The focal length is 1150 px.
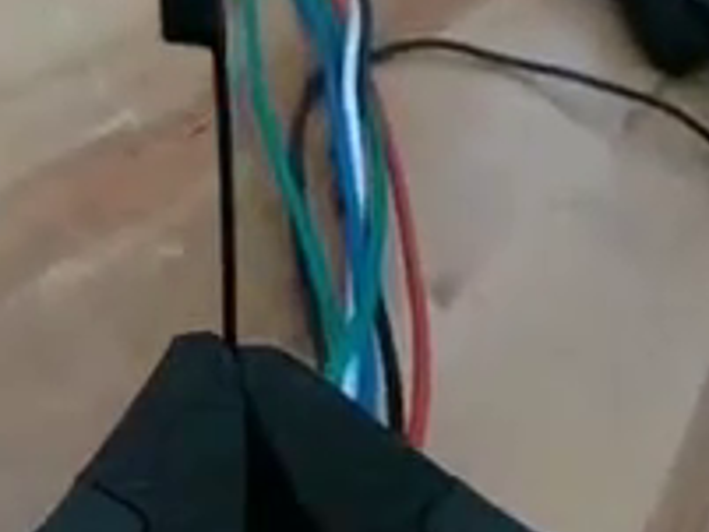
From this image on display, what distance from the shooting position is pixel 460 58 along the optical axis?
280 millimetres

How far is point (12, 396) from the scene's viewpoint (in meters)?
0.138

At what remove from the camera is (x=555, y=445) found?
0.196m

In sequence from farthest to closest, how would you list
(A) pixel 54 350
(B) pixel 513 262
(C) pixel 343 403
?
(B) pixel 513 262
(A) pixel 54 350
(C) pixel 343 403

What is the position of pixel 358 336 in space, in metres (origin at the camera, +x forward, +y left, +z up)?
(0.182, 0.000, -0.011)

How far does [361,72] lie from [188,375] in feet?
0.510

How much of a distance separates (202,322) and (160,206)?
0.023m

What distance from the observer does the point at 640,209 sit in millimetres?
274

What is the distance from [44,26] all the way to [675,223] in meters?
0.156

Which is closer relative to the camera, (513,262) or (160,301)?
(160,301)

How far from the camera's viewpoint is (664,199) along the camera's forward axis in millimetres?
286

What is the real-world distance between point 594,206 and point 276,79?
80mm

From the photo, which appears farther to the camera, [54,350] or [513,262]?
[513,262]

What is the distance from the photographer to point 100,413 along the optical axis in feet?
0.475

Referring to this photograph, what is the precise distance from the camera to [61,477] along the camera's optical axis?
13.5 cm

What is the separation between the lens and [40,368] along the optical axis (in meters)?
0.144

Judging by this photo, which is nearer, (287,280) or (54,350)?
(54,350)

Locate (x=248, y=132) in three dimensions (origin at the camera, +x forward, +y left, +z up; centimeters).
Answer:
(20.9, 2.0, 2.5)

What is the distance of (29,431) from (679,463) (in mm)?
122

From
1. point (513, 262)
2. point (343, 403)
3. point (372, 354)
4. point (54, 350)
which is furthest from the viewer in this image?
point (513, 262)

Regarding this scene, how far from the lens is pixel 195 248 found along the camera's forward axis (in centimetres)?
17.8

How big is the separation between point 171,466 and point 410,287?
130mm

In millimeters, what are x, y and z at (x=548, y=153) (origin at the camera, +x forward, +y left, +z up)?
(269, -42, 26)
